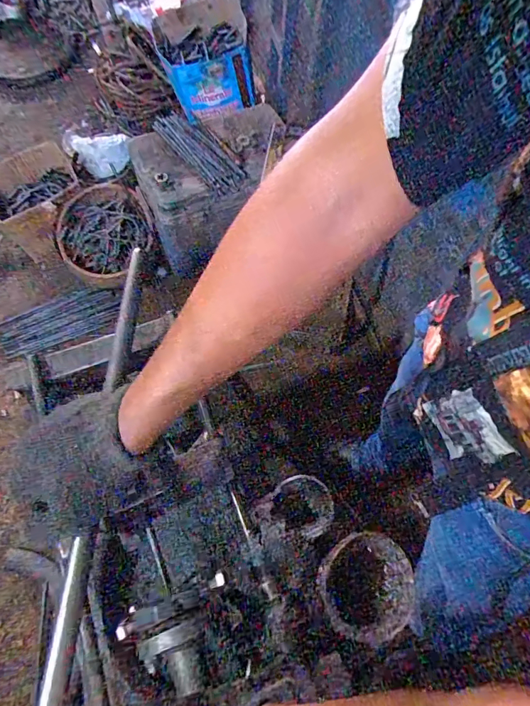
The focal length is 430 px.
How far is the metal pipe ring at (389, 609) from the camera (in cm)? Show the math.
Edges: (372, 531), (372, 648)
Real size ~ 14.6 cm
Apparent size = 648 - 531 = 117 px
Depth = focal length * real size / apparent size = 430 * 14.6 / 117 = 53.7 cm
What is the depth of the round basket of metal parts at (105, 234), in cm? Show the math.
Edges: (105, 182), (105, 288)
Real size ~ 35.4 cm
Apparent size = 288 - 182 = 106 px
Depth = focal length * real size / apparent size = 430 * 35.4 / 106 = 143.6 cm
